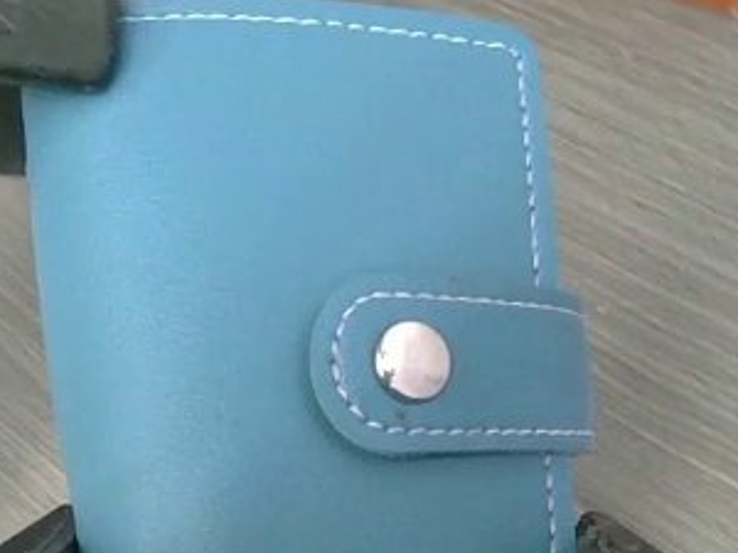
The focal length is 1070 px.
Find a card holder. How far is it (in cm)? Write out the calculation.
Position in the image: (293, 185)
Endpoints: (62, 435), (588, 379)
Apparent span = sqrt((588 - 62)^2 + (435 - 379)^2) = 529 px
Physical span ≈ 6.6 cm
Distance from the camera = focal length * physical span / apparent span = 1070 * 6.6 / 529 = 13.3 cm
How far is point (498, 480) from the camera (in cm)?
13.4
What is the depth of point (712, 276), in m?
0.391
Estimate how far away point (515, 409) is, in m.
0.133
